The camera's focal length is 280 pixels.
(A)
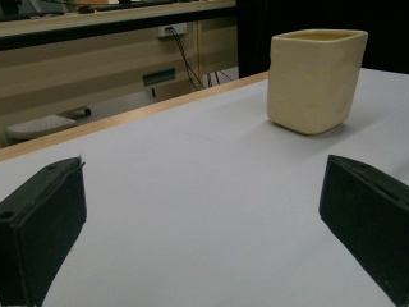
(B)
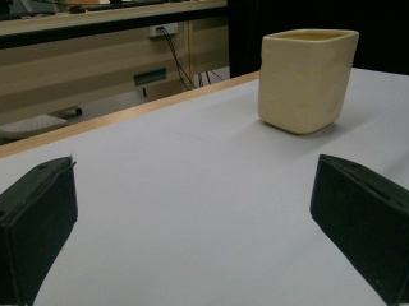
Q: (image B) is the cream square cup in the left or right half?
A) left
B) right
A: B
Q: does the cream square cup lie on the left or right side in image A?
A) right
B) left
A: A
